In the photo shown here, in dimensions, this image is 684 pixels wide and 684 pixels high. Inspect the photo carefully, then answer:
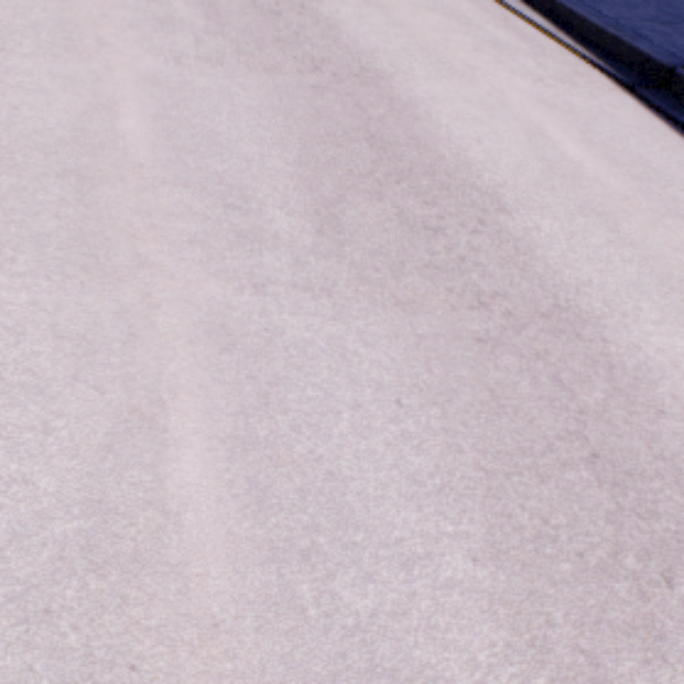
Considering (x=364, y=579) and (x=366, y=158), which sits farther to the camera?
(x=366, y=158)

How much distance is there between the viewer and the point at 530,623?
2.95 metres

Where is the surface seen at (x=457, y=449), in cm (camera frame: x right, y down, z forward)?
(52, 51, 368)

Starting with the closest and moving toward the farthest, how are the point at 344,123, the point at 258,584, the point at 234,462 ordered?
the point at 258,584 → the point at 234,462 → the point at 344,123

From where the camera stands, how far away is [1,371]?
3.51 m

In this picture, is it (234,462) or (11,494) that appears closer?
(11,494)

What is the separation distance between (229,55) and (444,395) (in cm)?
495

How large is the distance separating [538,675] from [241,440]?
1.53m

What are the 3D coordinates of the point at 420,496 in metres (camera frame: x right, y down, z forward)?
(0.33, 0.68, 3.39)

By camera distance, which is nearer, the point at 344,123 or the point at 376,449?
the point at 376,449

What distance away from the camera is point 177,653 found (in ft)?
8.37

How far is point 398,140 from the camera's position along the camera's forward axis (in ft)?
21.7

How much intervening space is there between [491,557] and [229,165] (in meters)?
3.59

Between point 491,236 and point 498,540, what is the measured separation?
2.75 meters

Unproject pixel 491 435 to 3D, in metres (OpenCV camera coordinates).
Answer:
(0.70, 0.46, 3.82)

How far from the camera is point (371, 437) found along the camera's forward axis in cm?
364

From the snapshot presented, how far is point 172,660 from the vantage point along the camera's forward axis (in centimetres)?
253

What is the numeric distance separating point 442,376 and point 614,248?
7.35 feet

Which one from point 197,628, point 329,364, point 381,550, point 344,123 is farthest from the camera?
point 344,123

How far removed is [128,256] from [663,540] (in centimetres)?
313

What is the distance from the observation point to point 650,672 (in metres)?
2.88

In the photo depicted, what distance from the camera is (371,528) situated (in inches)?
125

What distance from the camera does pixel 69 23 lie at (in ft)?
24.9
